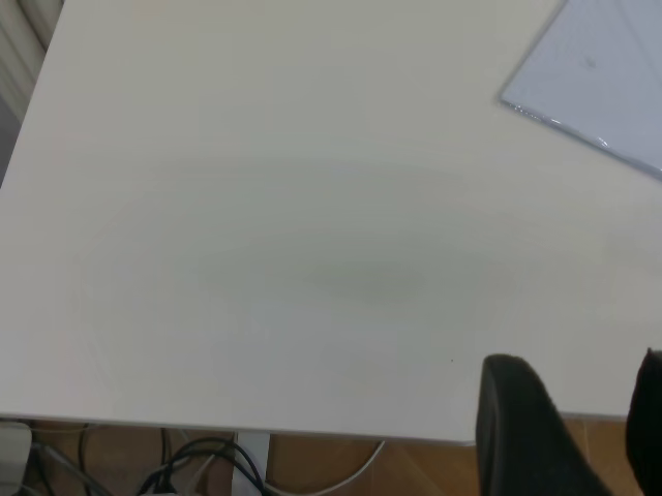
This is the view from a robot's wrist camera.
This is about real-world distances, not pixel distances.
Prompt: Between the spot at column 538, row 435 and the spot at column 158, row 99, how far is it?
Response: 54.5 centimeters

Prompt: Range to the spot at column 158, row 99?
Response: 57.6 centimeters

Prompt: How far is the spot at column 66, row 355 from me, looking through this camera?
Response: 47.6 centimeters

Prompt: Give me the direct distance from the spot at column 257, row 32 to the spot at column 160, row 376.
Response: 33.8 centimeters

